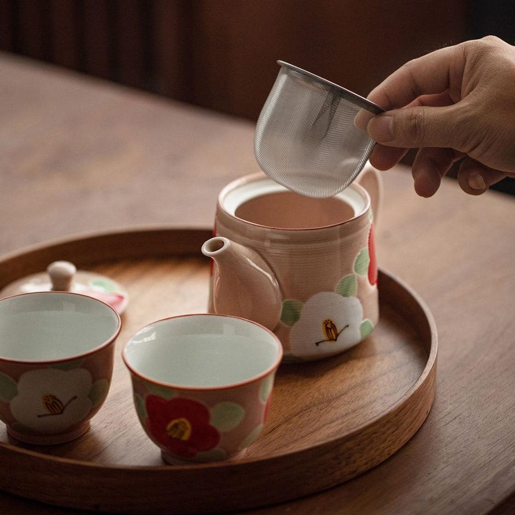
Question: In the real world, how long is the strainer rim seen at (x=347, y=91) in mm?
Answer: 69 mm.

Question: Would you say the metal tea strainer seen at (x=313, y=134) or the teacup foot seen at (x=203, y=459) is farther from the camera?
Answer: The metal tea strainer.

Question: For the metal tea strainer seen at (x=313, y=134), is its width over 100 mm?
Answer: No.

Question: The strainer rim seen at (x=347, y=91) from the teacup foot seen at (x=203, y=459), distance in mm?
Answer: 225 mm.

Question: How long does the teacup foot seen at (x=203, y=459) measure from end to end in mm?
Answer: 43 mm.

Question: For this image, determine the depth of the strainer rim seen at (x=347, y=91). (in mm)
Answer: 638 mm.

